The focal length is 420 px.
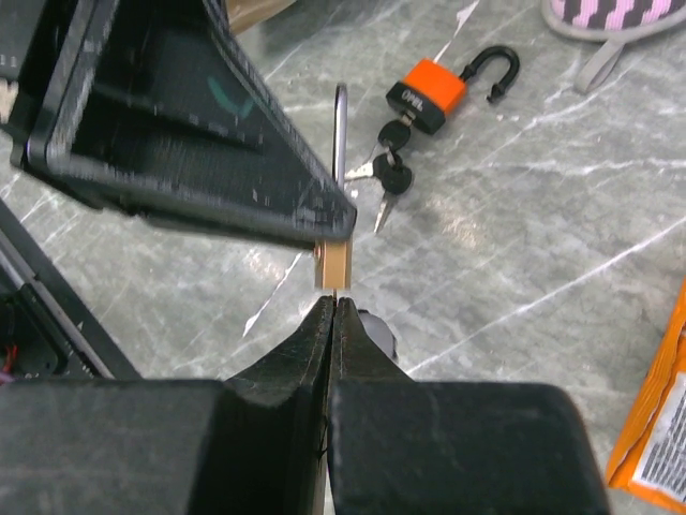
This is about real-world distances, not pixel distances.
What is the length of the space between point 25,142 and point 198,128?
4.4 centimetres

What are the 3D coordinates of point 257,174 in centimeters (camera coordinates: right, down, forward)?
(-2.8, -2.5, 12.9)

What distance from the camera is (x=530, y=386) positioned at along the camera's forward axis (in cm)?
3.4

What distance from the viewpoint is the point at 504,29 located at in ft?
1.024

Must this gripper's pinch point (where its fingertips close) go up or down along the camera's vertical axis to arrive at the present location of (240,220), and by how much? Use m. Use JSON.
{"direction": "up", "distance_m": 0.029}

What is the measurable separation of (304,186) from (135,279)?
350 mm

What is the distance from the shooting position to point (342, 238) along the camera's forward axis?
0.132 m

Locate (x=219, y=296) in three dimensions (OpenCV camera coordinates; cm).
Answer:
(-11.7, 3.7, 37.5)

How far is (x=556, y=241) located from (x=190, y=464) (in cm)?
29.3

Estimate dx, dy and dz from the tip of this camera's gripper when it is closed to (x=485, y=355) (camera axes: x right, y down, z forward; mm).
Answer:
(97, 50, 139)

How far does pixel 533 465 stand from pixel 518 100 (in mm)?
319

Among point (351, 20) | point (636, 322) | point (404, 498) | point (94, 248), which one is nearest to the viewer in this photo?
point (404, 498)

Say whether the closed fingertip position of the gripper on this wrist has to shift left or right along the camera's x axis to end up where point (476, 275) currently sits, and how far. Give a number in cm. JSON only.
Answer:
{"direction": "right", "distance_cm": 9.4}

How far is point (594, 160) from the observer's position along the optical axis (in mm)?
279

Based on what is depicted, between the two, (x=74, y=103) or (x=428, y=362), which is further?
(x=428, y=362)

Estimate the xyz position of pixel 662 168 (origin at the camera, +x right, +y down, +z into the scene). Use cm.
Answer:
(19.8, -5.5, 26.4)

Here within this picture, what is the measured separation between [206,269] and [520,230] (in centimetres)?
26.8

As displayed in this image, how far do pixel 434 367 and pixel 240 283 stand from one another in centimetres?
17.9

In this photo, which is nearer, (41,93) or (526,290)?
(41,93)

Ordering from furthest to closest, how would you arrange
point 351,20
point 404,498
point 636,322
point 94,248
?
point 94,248 > point 351,20 > point 636,322 > point 404,498

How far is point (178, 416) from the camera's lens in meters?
0.032

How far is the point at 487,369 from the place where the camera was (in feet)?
0.939

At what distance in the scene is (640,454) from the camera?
22.3 centimetres

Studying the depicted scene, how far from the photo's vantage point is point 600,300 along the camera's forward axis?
0.267m

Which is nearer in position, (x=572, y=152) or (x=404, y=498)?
(x=404, y=498)

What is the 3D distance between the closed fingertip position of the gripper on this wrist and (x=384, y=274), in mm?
175

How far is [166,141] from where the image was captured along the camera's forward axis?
0.126 meters
